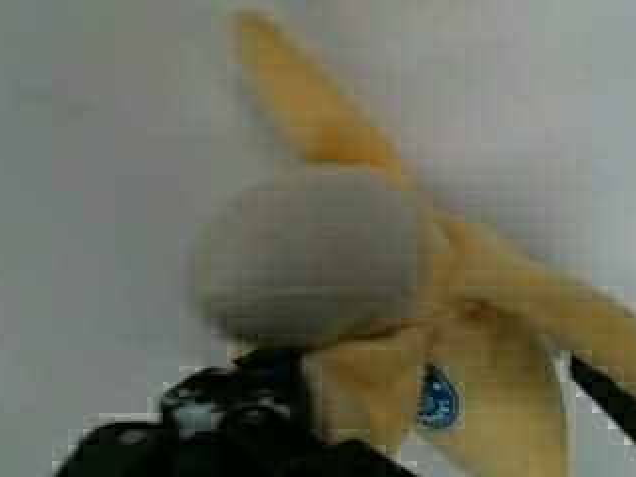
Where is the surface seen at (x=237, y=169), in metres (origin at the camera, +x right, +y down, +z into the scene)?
(-0.024, -0.020, 0.181)

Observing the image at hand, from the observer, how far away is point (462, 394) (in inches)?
6.53

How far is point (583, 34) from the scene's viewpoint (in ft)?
0.561

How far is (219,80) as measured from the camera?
0.178 meters

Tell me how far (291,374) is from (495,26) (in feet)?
0.374

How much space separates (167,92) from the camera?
178mm

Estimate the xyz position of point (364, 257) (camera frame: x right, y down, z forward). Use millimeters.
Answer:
(12, 5, 159)

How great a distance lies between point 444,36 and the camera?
0.574 ft

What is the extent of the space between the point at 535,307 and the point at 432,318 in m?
0.026

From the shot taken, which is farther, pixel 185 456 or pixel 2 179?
pixel 2 179

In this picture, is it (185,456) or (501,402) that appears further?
(501,402)

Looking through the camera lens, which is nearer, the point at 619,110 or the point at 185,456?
the point at 185,456

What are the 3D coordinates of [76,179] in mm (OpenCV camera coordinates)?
(-70, -17, 180)

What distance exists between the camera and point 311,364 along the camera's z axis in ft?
0.484

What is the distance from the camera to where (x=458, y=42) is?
17.5 cm

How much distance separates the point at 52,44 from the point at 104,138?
30 millimetres

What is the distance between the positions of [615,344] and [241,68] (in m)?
0.124

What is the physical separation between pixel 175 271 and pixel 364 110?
0.240ft

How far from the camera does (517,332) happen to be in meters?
0.166

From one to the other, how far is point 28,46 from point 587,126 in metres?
0.162

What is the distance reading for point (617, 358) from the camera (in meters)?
0.146
